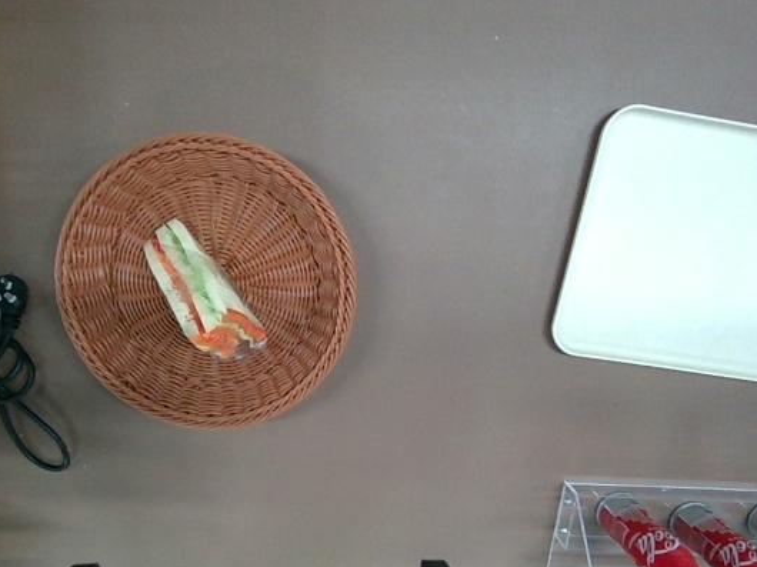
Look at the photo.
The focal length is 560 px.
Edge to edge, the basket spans 29.6cm.
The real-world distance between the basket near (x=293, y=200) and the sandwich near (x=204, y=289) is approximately 13.2cm.
